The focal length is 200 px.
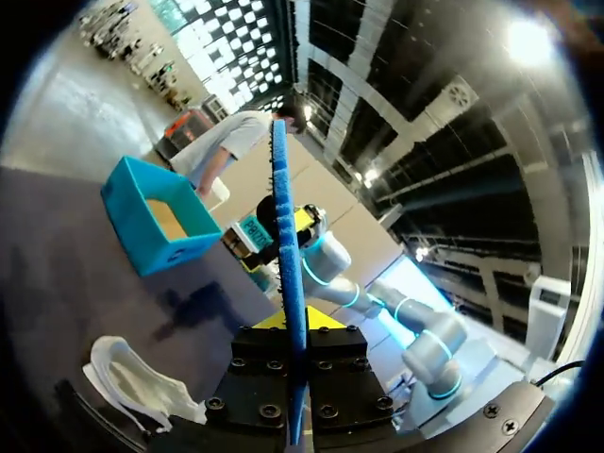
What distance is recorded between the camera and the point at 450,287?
213.79 inches

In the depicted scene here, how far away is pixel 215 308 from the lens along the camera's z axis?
574 mm

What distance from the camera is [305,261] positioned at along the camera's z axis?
530mm

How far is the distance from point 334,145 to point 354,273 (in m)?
6.344

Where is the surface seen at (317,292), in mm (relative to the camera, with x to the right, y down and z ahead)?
(50, 174, 554)

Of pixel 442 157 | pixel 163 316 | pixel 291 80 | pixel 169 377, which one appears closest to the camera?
pixel 169 377

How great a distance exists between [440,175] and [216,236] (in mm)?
5668

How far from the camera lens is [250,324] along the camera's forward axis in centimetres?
69.3

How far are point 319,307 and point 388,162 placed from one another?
509.4 centimetres

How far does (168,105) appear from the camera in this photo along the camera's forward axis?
5113 mm

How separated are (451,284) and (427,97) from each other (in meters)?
6.018

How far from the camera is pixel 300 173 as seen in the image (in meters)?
2.521

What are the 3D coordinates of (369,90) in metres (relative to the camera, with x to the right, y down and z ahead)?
(1.759, -3.582, 3.912)

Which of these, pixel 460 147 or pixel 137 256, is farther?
pixel 460 147

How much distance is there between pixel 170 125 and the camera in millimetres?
2701

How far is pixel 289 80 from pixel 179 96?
4438 millimetres

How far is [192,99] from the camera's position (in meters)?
5.422

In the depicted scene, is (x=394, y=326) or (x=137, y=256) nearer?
(x=137, y=256)

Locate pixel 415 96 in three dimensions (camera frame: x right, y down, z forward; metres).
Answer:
(2.644, -3.080, 3.217)

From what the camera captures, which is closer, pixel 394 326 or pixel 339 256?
pixel 339 256

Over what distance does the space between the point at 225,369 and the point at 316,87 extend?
773.7cm

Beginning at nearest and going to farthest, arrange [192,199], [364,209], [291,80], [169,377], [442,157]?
[169,377] < [192,199] < [364,209] < [442,157] < [291,80]

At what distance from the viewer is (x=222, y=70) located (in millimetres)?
5070
